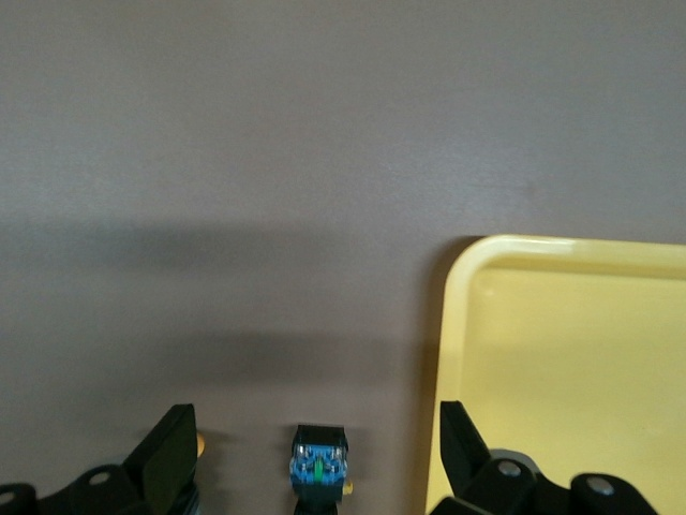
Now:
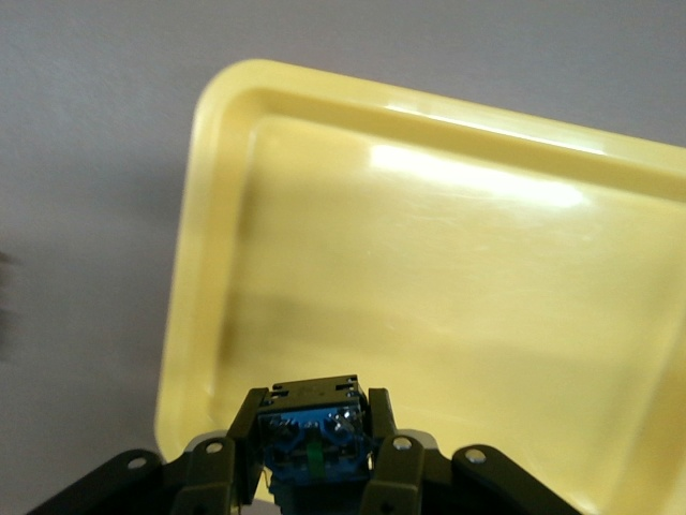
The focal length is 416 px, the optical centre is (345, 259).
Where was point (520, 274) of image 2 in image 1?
out of view
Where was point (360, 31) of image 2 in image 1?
[553, 190]
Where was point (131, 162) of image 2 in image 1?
[356, 329]
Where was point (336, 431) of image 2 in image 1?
moved
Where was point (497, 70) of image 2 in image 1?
[668, 206]
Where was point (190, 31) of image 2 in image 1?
[404, 208]
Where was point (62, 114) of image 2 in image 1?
[287, 295]
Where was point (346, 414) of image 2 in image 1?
moved
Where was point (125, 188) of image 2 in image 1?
[352, 353]
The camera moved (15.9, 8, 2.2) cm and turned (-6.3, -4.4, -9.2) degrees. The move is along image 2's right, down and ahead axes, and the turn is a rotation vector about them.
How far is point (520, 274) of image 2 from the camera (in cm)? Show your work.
Match in image 1: out of view, so can't triangulate
Depth by eye ≈ 25.5 cm
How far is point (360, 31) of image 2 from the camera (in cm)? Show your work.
Match in image 1: (553, 190)
Lens distortion: small
With the camera's turn undone = (553, 190) rotated by (6.3, 4.4, 9.2) degrees = (612, 177)
Shift in x = 612 − 360 = 252 px
Pixels from centre = 612 − 345 = 267 px
Depth = (focal length × move right − pixels from centre × move ahead) ÷ shift = (416 × 15.9 − 267 × 2.2) ÷ 252 = (6614.4 − 587.4) ÷ 252 = 6027 ÷ 252 = 23.9 cm
